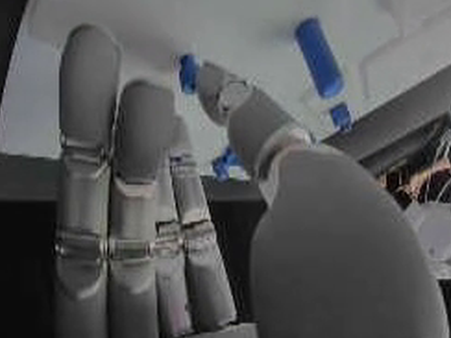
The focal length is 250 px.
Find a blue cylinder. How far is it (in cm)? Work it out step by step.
Position in the image: (316, 50)
Edges: (303, 21), (334, 94)
Span in pixels = √((334 - 303)² + (94 - 21)²) = 79 px
True span ≈ 4.2 cm
Depth = focal length × true span / span in pixels = 250 × 4.2 / 79 = 13.3 cm
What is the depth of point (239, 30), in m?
0.138
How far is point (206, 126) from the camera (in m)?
0.228
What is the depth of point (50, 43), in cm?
9.4
